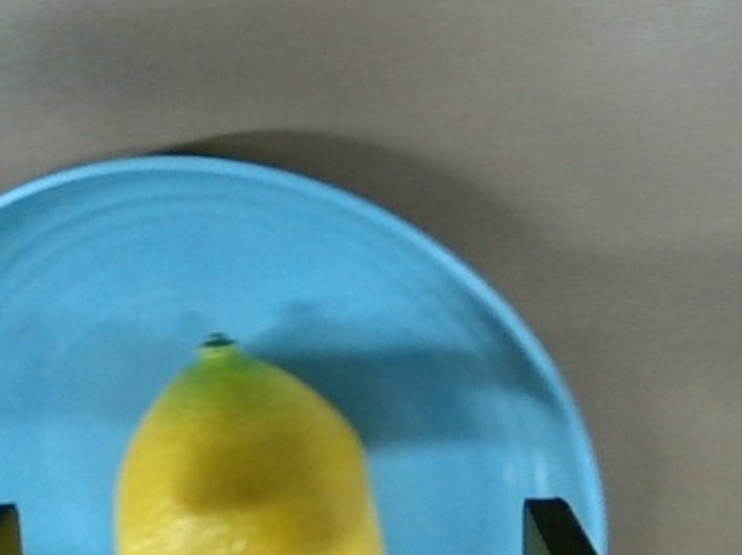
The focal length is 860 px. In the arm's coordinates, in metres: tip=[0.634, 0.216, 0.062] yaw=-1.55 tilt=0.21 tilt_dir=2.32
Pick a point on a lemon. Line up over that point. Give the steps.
Lemon: pixel (249, 549)
Going straight down, the gripper lands at: (293, 460)
Gap right in the picture ~ -0.006 m
Gap up in the picture ~ -0.013 m
Picture right, in the arm's axes = (cos(yaw), sin(yaw)) = (cos(-1.55), sin(-1.55)) = (0.021, -1.000)
Picture up, in the arm's axes = (-sin(yaw), cos(yaw)) = (1.000, 0.021)
Move = gap right * picture right + gap up * picture up = -0.006 * (0.021, -1.000) + (-0.013) * (1.000, 0.021) = (-0.013, 0.006) m
Target = tip + move = (0.634, 0.216) + (-0.013, 0.006) = (0.621, 0.222) m
Length of the move = sqrt((-0.013)**2 + 0.006**2) = 0.014 m
Already lined up (within 0.02 m)? 0.014 < 0.02, so yes
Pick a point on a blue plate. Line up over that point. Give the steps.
Blue plate: pixel (14, 357)
Going straight down, the gripper lands at: (293, 460)
Gap right in the picture ~ -0.084 m
Gap up in the picture ~ 0.001 m
Picture right, in the arm's axes = (cos(yaw), sin(yaw)) = (cos(-1.55), sin(-1.55)) = (0.021, -1.000)
Picture up, in the arm's axes = (-sin(yaw), cos(yaw)) = (1.000, 0.021)
Move = gap right * picture right + gap up * picture up = -0.084 * (0.021, -1.000) + 0.001 * (1.000, 0.021) = (-0.001, 0.084) m
Target = tip + move = (0.634, 0.216) + (-0.001, 0.084) = (0.633, 0.300) m
Length of the move = sqrt((-0.001)**2 + 0.084**2) = 0.084 m
Already lined up (within 0.02 m)? 0.084 >= 0.02, so no
